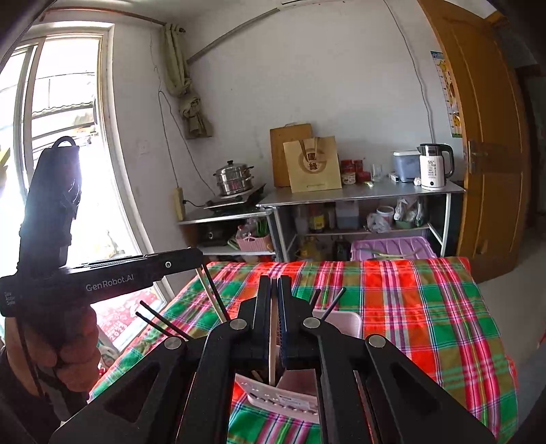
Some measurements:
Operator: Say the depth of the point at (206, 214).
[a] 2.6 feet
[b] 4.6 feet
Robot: b
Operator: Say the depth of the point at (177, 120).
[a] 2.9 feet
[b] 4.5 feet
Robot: b
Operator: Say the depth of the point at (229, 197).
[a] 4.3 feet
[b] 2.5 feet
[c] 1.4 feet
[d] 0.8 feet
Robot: a
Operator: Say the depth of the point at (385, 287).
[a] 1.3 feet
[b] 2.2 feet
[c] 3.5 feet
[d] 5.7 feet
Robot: a
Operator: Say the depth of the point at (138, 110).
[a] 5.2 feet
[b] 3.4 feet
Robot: b
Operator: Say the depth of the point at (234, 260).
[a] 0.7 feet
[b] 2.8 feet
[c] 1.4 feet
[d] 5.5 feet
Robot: d
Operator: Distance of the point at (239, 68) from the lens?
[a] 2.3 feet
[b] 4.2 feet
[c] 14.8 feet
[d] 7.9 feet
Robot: b
